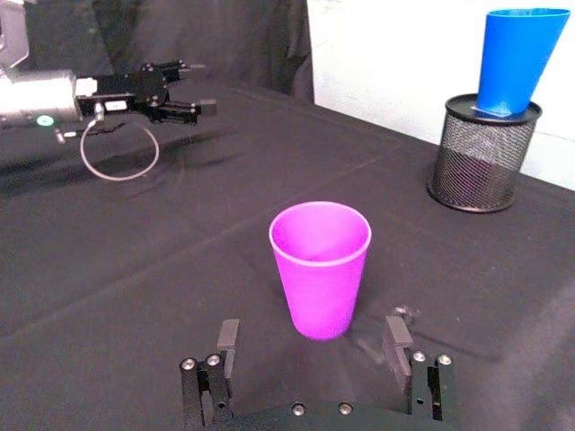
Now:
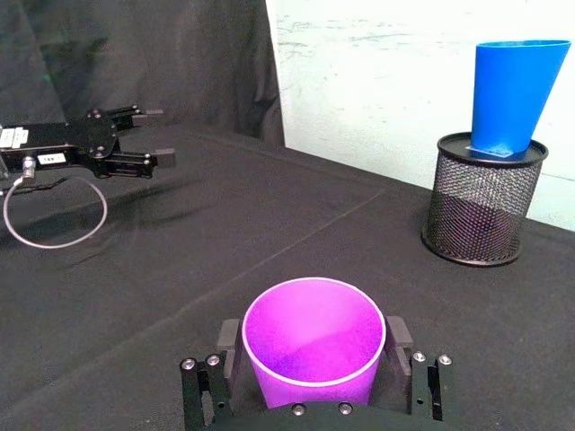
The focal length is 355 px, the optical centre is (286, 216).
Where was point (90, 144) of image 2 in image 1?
[146, 93]
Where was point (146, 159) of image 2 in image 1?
[192, 108]
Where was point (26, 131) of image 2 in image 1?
[95, 81]
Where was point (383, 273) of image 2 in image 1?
[389, 214]
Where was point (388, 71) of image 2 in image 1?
[420, 30]
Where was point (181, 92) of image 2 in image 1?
[217, 47]
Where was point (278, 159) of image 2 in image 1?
[306, 115]
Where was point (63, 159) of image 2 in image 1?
[124, 106]
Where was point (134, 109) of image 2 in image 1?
[180, 63]
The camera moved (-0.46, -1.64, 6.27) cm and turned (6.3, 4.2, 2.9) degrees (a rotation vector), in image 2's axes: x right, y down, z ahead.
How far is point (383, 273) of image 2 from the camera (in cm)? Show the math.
In image 1: (389, 214)
Lens distortion: small
Without the rotation = (389, 214) rotated by (-6.3, -4.2, -2.9) degrees = (362, 248)
Parallax in y = 248 − 273 = -25 px
Pixels from centre = 248 − 216 = 32 px
Depth = (focal length × move down − pixels from centre × move ahead) / parallax = (355 × (-1.64) − 32 × 6.27) / (-25) = (-582.2 − 200.64) / (-25) = -782.84 / (-25) = 31.3 cm
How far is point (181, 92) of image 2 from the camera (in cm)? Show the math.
In image 1: (217, 47)
Lens distortion: small
Without the rotation = (217, 47) rotated by (-6.3, -4.2, -2.9) degrees = (186, 94)
Parallax in x = 186 − 181 = 5 px, too small to triangulate
Estimated depth ≈ 83.4 cm
